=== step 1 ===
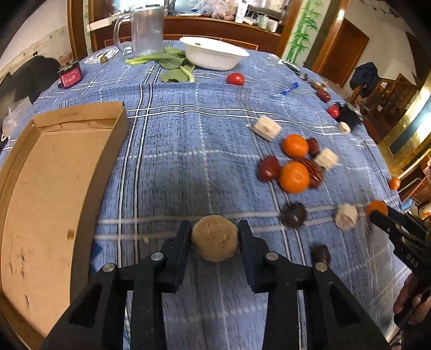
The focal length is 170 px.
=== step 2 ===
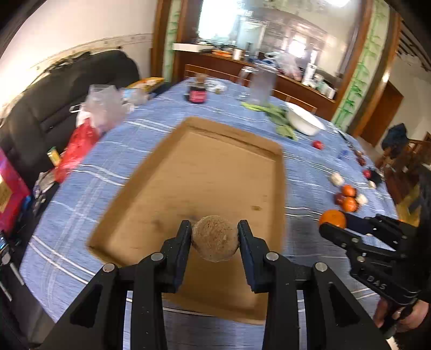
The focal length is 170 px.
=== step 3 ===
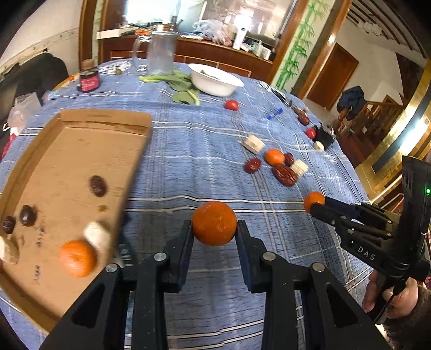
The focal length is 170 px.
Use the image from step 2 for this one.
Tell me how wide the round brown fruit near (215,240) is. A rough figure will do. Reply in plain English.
Edge to edge, the round brown fruit near (215,240) spans 0.03 m.
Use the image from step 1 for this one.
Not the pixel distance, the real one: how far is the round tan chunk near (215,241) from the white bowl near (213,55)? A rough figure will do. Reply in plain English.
The distance of the round tan chunk near (215,241) from the white bowl near (213,55) is about 0.31 m.
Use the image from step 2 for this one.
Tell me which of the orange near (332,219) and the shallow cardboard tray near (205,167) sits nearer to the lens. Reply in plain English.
Looking at the orange near (332,219) and the shallow cardboard tray near (205,167), what sits nearer the lens is the orange.
